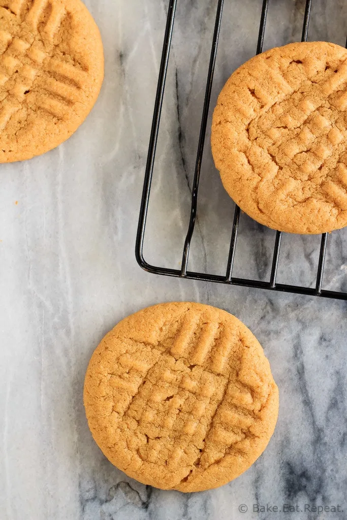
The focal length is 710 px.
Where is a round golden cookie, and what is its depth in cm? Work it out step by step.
Position in the image: (181, 396)
Edge pixels: (92, 357), (270, 435)
Apparent size = √((270 - 92)² + (435 - 357)²) = 194 px
Real size ≈ 7.3 cm
Distance = focal length × real size / apparent size = 710 × 7.3 / 194 = 26.7 cm
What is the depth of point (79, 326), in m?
0.284
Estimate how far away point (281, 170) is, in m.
0.258
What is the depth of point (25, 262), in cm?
28.6
